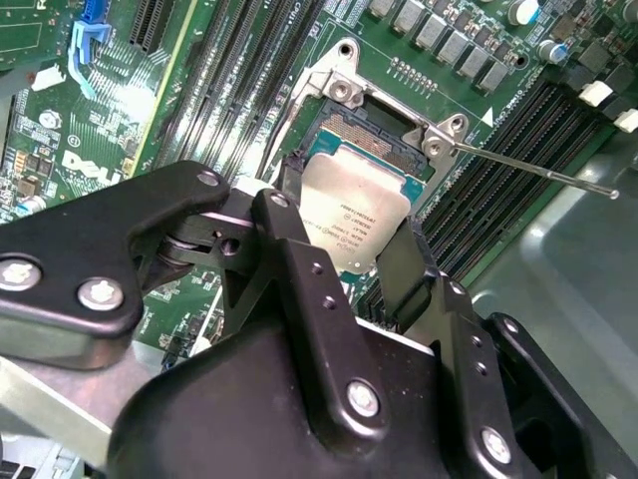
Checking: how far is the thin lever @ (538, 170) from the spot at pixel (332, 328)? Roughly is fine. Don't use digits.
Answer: Nine centimetres
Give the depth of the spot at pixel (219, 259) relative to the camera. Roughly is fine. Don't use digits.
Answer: Eleven centimetres
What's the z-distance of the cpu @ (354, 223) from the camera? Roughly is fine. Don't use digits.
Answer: Fifteen centimetres
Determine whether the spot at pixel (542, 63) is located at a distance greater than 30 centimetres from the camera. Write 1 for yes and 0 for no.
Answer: 0
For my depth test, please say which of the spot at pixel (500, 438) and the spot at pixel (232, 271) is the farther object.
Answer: The spot at pixel (232, 271)
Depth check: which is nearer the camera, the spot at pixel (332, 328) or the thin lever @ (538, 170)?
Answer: The spot at pixel (332, 328)
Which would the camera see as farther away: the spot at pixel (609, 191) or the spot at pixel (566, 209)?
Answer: The spot at pixel (566, 209)
